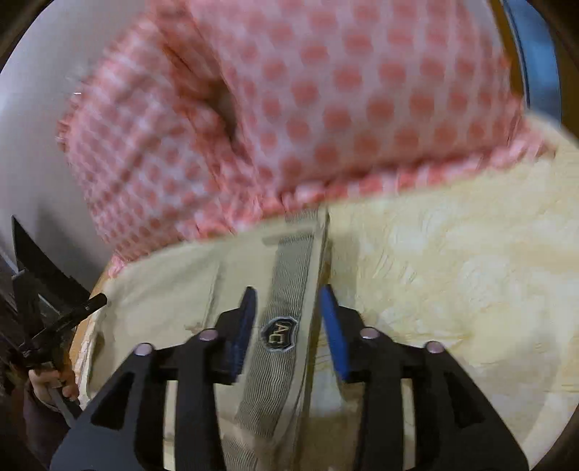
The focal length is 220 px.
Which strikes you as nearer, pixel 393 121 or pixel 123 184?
pixel 393 121

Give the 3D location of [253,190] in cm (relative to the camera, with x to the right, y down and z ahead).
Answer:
(-5.1, -6.8, 32.1)

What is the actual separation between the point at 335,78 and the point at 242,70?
0.12 metres

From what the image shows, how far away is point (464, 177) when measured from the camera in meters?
0.18

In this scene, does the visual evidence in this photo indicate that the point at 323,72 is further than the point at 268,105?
No

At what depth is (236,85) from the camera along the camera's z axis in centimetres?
24.3

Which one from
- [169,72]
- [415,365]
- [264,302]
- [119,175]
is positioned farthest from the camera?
[119,175]

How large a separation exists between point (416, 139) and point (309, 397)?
0.26 m

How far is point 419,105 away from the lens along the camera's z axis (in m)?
0.17

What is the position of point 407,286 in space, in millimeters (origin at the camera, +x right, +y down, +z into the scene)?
(87, 37, 145)

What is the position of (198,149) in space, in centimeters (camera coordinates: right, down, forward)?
(-14.0, -13.6, 31.0)

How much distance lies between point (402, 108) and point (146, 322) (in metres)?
0.41

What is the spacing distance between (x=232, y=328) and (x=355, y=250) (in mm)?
136

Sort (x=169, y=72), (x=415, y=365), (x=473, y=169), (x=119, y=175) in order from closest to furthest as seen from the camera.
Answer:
1. (x=415, y=365)
2. (x=473, y=169)
3. (x=169, y=72)
4. (x=119, y=175)

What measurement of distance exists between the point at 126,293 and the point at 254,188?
33.3cm

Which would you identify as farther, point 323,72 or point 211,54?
point 211,54

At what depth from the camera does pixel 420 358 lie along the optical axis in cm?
6.3

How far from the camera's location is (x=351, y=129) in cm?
21.1

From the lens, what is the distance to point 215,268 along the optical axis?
21.5 cm

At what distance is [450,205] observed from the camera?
0.549ft

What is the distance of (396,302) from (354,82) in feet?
0.67

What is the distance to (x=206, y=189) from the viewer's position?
12.78 inches

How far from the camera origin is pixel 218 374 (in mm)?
63
